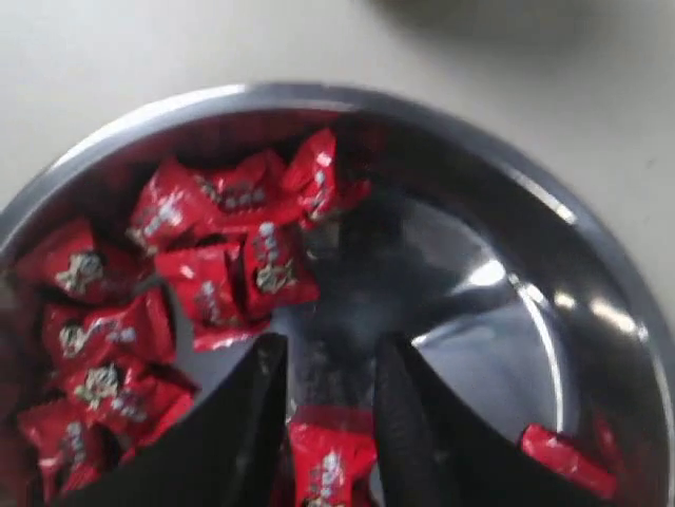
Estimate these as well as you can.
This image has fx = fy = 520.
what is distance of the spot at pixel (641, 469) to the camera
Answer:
15.8 centimetres.
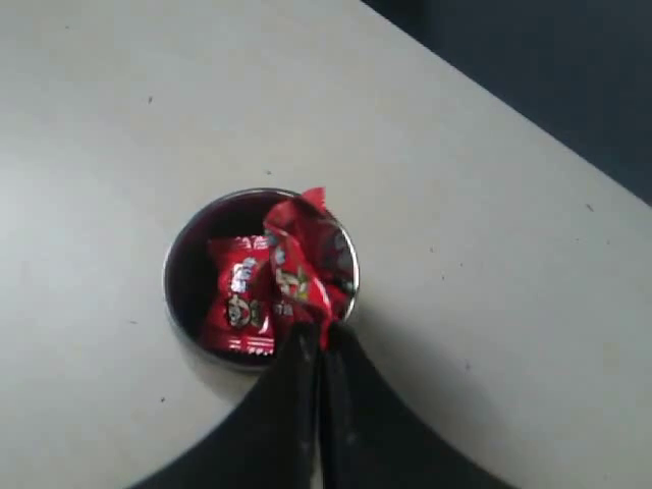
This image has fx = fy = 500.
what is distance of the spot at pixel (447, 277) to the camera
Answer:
25.2 centimetres.
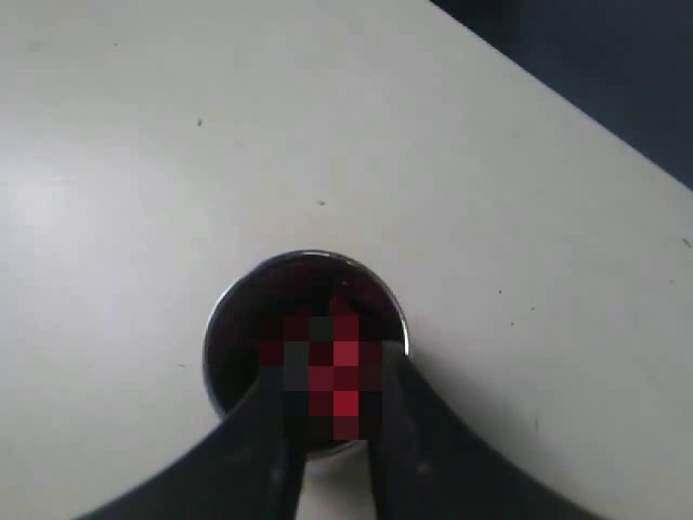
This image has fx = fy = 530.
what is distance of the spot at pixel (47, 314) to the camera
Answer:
25.6 centimetres.
